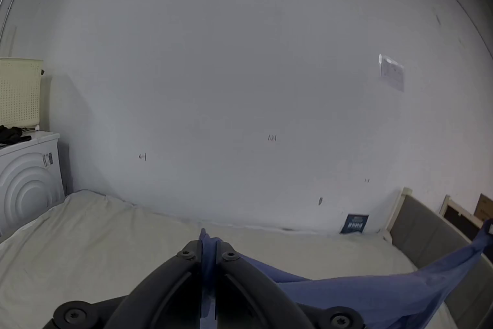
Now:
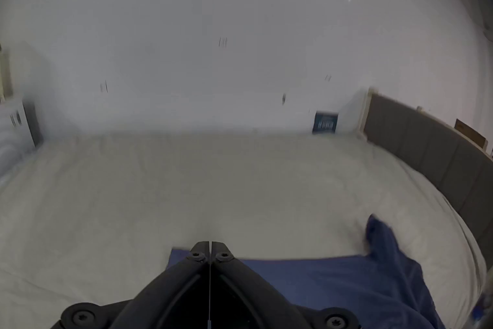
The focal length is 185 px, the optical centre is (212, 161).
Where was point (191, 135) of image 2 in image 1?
[224, 230]
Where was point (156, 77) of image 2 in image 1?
[198, 164]
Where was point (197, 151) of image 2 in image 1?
hidden
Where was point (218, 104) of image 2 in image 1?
[255, 201]
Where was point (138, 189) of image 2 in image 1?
hidden
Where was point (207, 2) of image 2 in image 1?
[261, 93]
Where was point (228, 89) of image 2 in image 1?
[267, 188]
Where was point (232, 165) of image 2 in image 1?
hidden
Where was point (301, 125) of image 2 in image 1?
[331, 226]
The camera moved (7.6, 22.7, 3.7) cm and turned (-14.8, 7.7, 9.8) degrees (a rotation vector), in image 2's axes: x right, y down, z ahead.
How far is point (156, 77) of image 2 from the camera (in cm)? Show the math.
Same point in image 1: (198, 164)
Lens distortion: too large to triangulate
Estimated depth: about 84.2 cm
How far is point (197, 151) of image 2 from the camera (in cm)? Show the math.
Same point in image 1: hidden, so can't triangulate
Estimated depth: about 71.9 cm
